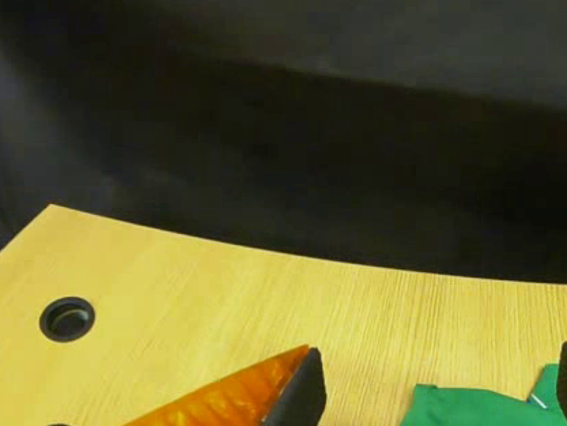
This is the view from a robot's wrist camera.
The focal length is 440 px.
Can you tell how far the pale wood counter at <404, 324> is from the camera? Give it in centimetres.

31.1 cm.

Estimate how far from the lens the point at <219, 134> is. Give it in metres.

0.385 m.

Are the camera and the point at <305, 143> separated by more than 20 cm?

Yes.

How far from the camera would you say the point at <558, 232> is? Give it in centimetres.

33.6 cm.

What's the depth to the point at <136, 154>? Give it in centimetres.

43.8 cm.

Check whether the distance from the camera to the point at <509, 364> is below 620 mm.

Yes.

